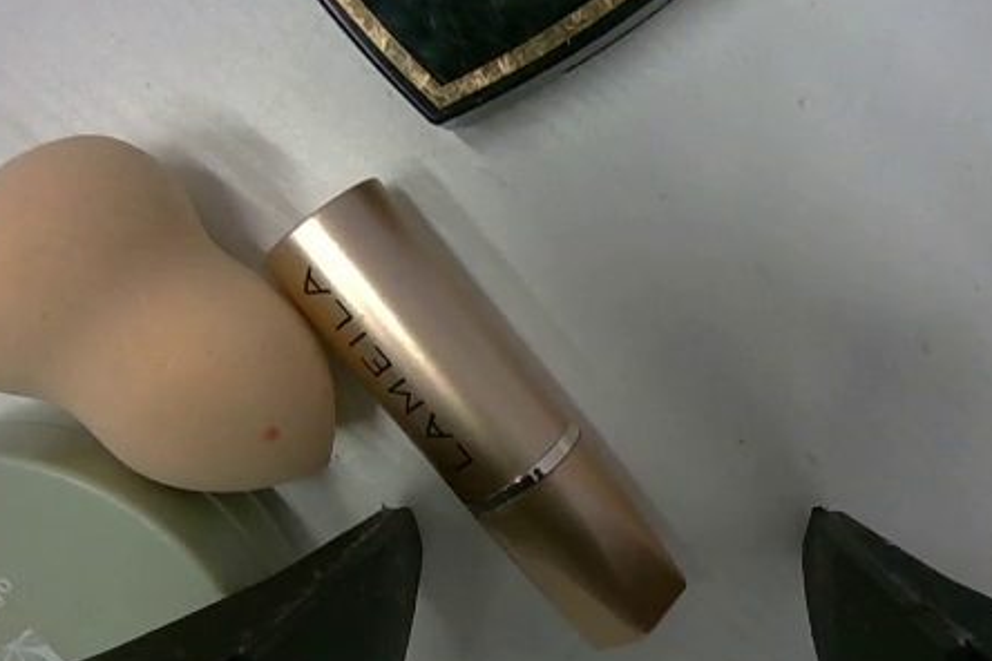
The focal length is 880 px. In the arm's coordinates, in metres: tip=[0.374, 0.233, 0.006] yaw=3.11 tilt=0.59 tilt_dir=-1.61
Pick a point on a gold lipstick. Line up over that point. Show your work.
Gold lipstick: at (474, 445)
Where the gripper would land: (606, 523)
Offset right in the picture: about -0.019 m
Offset up in the picture: about 0.019 m
Picture right, in the arm's axes = (cos(yaw), sin(yaw)) = (cos(3.11), sin(3.11)) = (-1.000, 0.032)
Picture up, in the arm's axes = (-sin(yaw), cos(yaw)) = (-0.032, -1.000)
Move = offset right * picture right + offset up * picture up = -0.019 * (-1.000, 0.032) + 0.019 * (-0.032, -1.000) = (0.018, -0.020) m
Target = tip + move = (0.374, 0.233) + (0.018, -0.020) = (0.392, 0.213) m
Length of the move = sqrt(0.018^2 + (-0.020)^2) = 0.027 m
Lined up before the move (within 0.02 m)? 0.027 >= 0.02, so no
